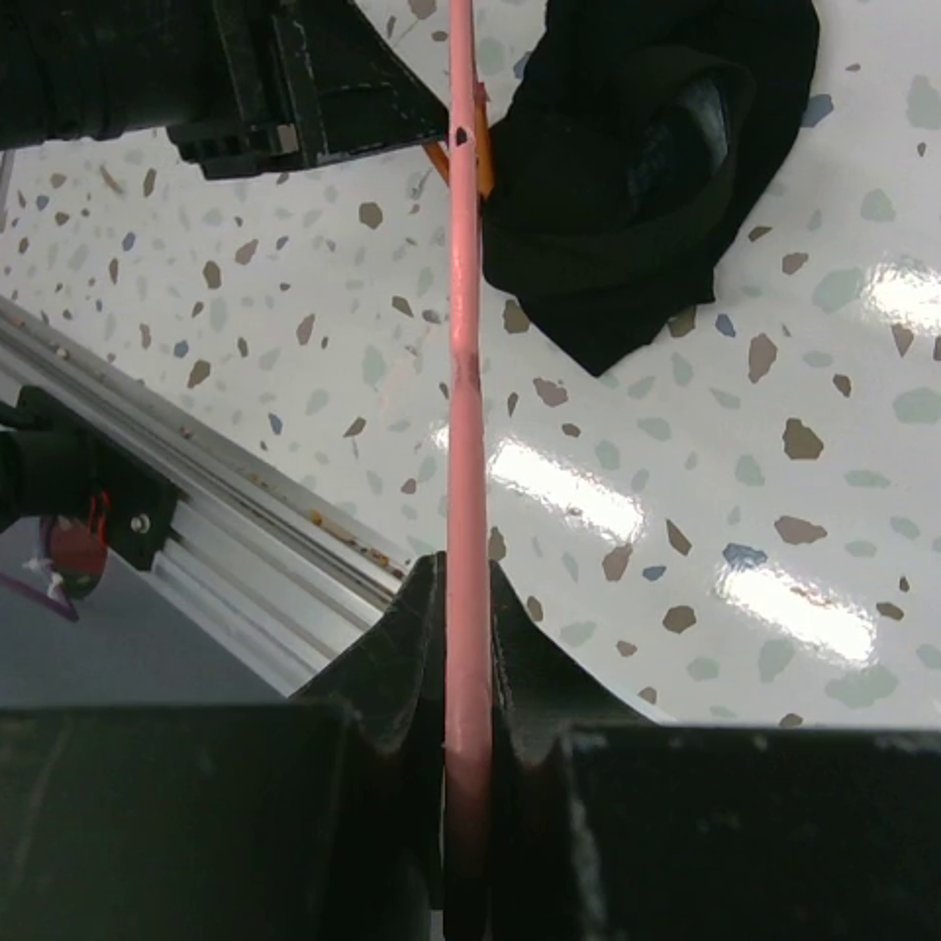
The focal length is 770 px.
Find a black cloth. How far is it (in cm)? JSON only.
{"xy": [651, 126], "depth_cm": 32.2}
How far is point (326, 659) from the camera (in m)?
0.48
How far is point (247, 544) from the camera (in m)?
0.51
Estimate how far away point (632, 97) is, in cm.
31.8
